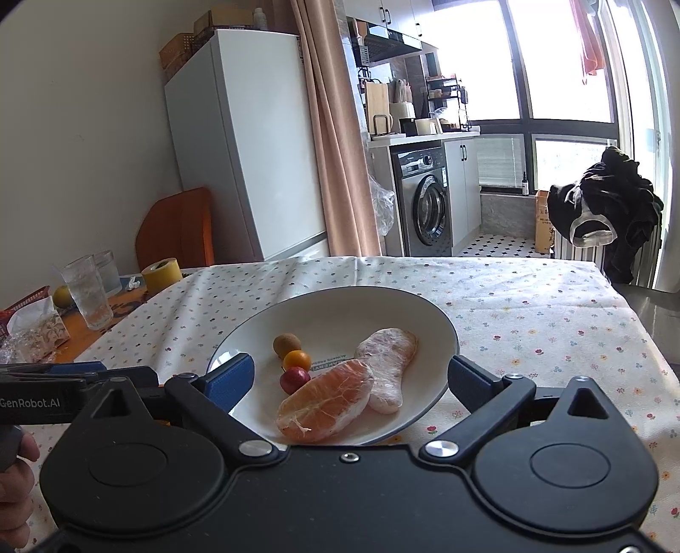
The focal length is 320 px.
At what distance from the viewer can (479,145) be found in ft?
8.006

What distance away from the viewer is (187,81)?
0.937m

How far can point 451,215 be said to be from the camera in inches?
83.55

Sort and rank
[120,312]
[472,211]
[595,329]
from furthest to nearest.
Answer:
1. [472,211]
2. [120,312]
3. [595,329]

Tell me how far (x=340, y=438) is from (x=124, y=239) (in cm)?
136.8

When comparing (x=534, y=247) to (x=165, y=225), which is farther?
(x=534, y=247)

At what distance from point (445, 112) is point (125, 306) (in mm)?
2741

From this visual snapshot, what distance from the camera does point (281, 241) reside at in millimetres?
1126

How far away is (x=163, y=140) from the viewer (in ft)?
3.792

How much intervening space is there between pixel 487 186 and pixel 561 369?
270.6 centimetres

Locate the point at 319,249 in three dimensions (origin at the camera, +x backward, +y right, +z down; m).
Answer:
(-1.273, -0.122, -0.128)

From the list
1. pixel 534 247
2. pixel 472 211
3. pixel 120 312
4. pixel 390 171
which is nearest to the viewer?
pixel 120 312

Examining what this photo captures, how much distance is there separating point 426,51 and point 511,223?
1631 mm

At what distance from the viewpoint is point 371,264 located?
481mm

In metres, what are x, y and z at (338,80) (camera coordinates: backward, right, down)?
(-1.106, -0.044, -0.816)

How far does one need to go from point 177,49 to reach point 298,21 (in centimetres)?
51.4

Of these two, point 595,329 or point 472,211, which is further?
point 472,211

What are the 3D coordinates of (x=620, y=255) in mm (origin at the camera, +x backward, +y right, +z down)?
(-750, 884, -81)

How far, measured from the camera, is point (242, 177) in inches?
37.80

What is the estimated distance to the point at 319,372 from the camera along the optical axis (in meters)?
0.270

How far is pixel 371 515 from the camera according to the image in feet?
0.129

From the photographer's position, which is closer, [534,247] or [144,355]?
[144,355]

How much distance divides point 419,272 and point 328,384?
0.269 meters
